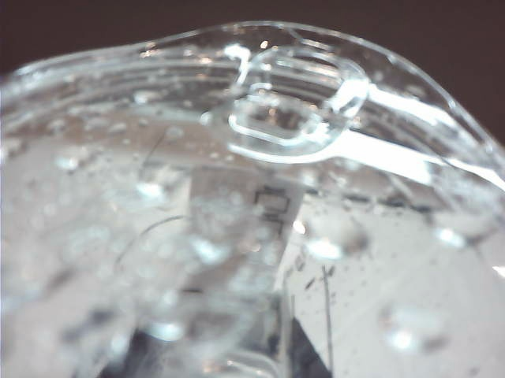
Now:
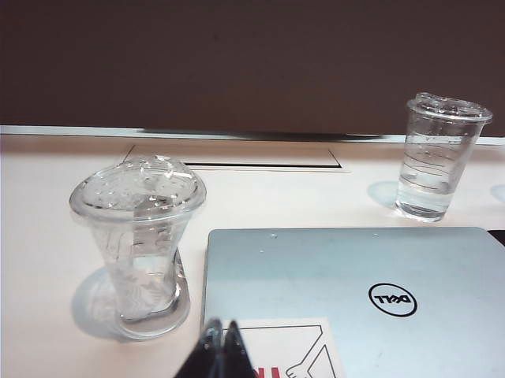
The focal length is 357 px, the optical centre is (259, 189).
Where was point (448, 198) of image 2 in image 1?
out of view
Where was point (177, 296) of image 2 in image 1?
out of view
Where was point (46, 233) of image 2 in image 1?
out of view
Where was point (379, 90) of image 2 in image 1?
out of view
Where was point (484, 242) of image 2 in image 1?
out of view
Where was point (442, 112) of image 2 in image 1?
out of view
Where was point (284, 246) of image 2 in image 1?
out of view
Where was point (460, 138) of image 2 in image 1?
out of view
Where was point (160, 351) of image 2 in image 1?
out of view
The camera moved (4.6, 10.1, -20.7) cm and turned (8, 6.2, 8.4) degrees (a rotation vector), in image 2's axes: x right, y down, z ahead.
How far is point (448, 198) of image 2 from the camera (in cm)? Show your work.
Same point in image 1: out of view, so can't triangulate
Estimated depth ≈ 47.2 cm
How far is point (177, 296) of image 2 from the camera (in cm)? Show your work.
Same point in image 1: out of view, so can't triangulate
Estimated depth ≈ 29.4 cm
